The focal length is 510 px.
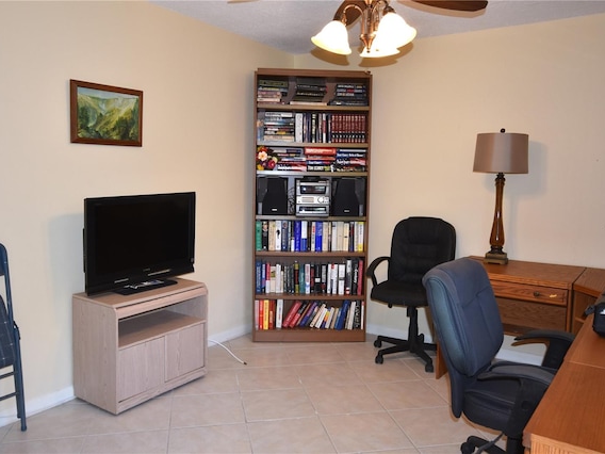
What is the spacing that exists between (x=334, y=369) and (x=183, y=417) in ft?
3.89

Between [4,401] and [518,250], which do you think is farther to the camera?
[518,250]

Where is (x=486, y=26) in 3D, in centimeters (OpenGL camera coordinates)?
(136, 149, -376)

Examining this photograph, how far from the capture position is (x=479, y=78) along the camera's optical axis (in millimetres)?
3891

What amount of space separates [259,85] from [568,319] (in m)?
2.79

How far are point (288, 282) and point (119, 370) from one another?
172 centimetres

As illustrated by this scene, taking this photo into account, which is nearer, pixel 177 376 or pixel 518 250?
pixel 177 376

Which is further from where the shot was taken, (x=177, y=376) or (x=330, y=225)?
(x=330, y=225)

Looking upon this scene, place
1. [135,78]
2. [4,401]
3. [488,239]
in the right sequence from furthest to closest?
[488,239], [135,78], [4,401]

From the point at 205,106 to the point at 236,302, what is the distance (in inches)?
64.7

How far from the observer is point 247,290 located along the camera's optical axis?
4441 mm

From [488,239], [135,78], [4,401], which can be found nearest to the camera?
[4,401]

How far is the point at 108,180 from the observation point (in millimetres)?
3186

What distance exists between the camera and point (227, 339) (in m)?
4.21

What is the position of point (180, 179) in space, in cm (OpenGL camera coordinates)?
(-89, 35, -371)

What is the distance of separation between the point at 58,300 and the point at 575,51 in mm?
3746

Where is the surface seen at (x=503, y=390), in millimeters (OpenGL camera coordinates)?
(850, -692, -2144)

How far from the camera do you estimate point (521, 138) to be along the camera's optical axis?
343cm

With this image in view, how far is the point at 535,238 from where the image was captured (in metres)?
3.74

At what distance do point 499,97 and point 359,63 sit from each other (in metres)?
1.23

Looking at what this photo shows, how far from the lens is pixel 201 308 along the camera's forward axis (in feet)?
11.3

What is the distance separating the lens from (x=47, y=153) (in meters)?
2.83

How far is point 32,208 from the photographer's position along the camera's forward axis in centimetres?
278
